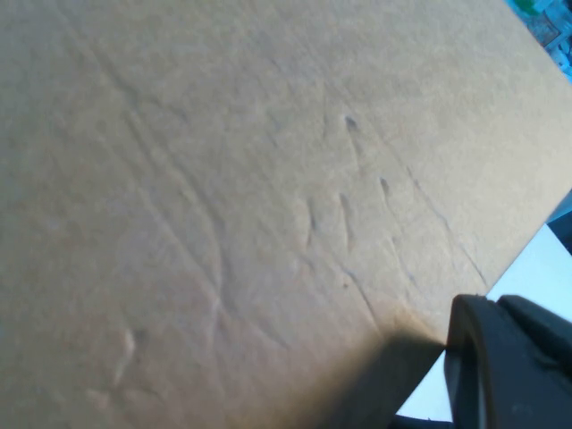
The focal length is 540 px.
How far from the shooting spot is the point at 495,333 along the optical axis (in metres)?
0.098

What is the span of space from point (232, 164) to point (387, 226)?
0.163 feet

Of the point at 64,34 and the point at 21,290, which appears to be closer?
the point at 21,290

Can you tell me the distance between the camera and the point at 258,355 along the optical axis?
11.6 cm

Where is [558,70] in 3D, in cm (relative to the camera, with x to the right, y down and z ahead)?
(13.2, -7.3, 26.8)

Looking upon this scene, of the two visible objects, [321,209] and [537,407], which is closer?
[537,407]

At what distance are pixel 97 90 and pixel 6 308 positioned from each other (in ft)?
0.174

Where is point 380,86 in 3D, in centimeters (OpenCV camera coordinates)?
(3.2, -4.6, 18.6)

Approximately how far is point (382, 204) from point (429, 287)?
0.027m

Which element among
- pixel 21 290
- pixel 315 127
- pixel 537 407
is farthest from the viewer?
pixel 315 127

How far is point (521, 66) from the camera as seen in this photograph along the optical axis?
249 millimetres

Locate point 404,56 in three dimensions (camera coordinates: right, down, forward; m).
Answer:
(0.043, -0.061, 0.203)

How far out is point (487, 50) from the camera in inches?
9.41

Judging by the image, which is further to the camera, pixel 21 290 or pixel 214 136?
pixel 214 136

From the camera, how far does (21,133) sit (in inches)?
4.33

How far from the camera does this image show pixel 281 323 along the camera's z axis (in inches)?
4.84

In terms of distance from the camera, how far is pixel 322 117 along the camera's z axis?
163 mm

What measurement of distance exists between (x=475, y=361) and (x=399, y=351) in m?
0.045

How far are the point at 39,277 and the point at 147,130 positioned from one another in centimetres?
4.3

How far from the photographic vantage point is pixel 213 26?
0.154 metres

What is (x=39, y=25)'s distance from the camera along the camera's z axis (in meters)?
0.123

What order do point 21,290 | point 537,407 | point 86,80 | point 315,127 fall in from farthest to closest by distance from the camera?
1. point 315,127
2. point 86,80
3. point 21,290
4. point 537,407

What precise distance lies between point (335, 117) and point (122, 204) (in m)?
0.077
